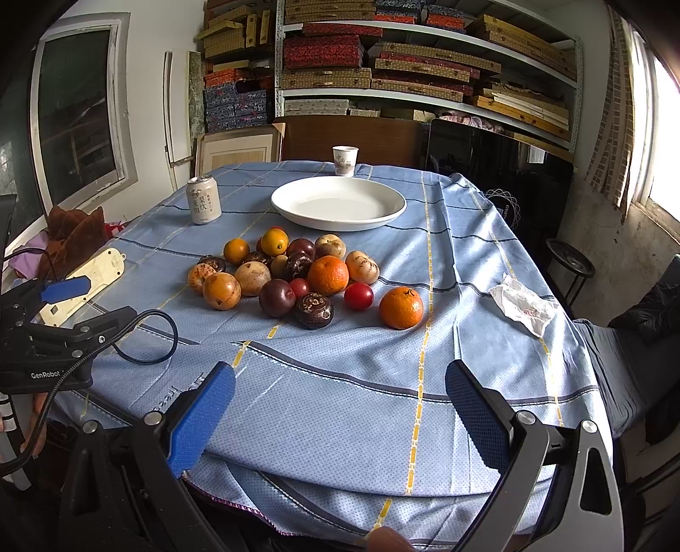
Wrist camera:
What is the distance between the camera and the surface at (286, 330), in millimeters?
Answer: 258 millimeters.
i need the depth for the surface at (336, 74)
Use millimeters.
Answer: 1115 millimeters.
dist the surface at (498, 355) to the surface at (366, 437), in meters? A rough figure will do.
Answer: 0.17 meters.
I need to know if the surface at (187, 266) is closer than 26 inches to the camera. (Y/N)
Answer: Y.
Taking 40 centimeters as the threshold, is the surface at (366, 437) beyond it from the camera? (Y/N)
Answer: N.
